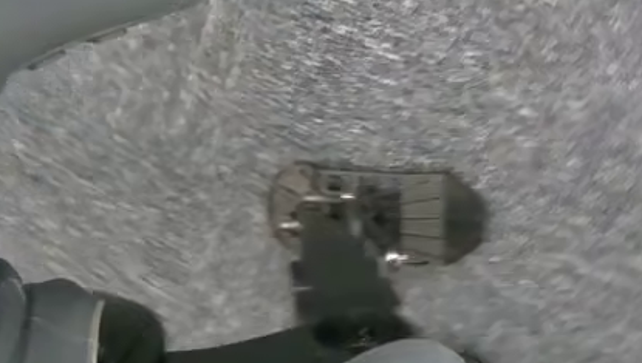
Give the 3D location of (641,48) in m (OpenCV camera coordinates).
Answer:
(0.155, -0.064, 0.303)

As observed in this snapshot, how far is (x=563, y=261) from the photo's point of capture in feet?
1.144

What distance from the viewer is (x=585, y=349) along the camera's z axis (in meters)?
0.360

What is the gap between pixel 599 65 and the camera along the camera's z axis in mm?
312

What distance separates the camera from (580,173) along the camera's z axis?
332 millimetres

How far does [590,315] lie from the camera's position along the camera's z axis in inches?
13.91

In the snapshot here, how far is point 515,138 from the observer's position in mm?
336

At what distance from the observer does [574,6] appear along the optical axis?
0.307 m

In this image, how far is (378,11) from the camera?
33.8cm

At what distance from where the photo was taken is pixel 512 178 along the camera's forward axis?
343mm
